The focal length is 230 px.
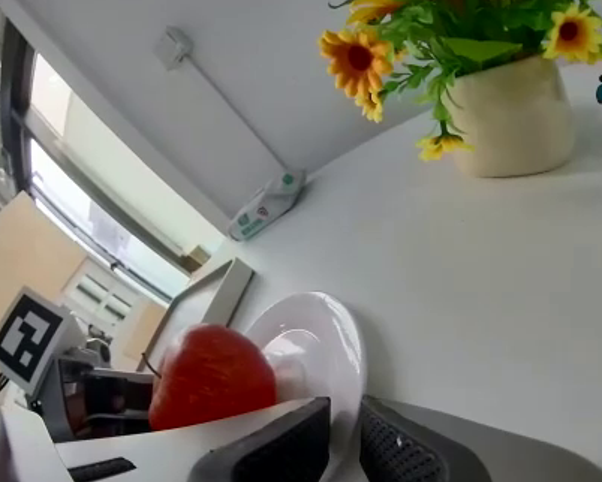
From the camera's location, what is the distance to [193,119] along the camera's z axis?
620mm

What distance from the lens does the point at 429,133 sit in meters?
0.269

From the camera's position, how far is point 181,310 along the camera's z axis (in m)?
0.471

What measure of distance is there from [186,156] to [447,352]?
0.826 m

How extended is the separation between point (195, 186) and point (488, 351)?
86.0 centimetres

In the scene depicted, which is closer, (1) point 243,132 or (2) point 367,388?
(2) point 367,388

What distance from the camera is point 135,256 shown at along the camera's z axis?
5.832 feet

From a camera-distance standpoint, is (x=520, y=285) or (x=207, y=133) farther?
(x=207, y=133)

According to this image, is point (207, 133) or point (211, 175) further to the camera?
point (211, 175)

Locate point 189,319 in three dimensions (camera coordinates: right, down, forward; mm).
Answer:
(-207, 134, 383)

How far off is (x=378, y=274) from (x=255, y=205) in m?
0.329

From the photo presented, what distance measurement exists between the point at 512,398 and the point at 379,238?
144 mm

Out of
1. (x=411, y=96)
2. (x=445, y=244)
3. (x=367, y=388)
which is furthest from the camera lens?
(x=411, y=96)

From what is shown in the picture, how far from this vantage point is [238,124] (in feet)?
1.993

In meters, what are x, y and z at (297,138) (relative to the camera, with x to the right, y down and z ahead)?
(-0.015, -0.270, 0.594)

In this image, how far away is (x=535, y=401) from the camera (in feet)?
0.132

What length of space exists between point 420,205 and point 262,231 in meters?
0.334

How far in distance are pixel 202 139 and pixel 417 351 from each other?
2.479 ft

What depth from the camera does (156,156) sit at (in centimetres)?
70.9

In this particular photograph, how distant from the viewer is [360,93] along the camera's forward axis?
3.98 inches

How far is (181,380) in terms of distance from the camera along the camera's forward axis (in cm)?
9.5

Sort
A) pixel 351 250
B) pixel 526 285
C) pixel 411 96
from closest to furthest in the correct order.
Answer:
pixel 526 285 < pixel 351 250 < pixel 411 96

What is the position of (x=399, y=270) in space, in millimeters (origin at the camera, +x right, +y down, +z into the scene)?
(64, 18, 139)
